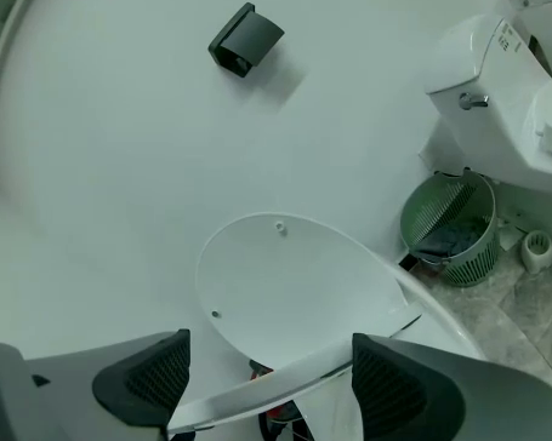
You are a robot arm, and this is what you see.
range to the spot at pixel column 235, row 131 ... 54 centimeters
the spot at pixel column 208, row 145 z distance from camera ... 55 centimeters
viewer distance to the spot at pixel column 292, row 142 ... 57 centimeters
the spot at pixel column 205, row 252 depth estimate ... 34 centimeters
